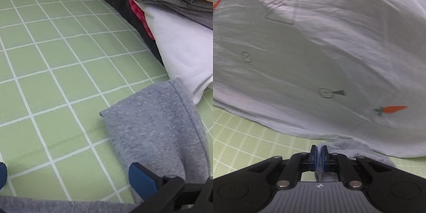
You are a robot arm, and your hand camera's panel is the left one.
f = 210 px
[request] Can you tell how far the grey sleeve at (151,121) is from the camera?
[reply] 19.4cm
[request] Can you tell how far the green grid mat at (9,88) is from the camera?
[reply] 18.3cm
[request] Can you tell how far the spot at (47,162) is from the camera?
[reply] 15.7cm
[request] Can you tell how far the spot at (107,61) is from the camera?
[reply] 24.8cm
